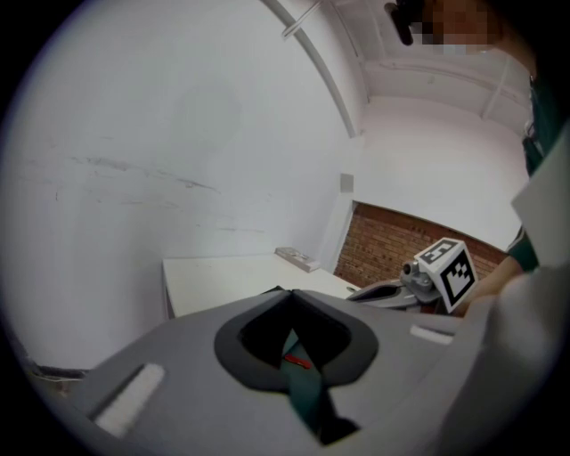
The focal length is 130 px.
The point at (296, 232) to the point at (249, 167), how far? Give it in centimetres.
58.5 centimetres
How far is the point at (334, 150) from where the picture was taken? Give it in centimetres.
109.6 centimetres
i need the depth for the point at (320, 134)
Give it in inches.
33.8 inches
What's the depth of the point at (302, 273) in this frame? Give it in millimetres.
683 millimetres
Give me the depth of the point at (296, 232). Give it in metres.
0.996 metres
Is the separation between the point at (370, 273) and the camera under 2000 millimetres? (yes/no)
yes
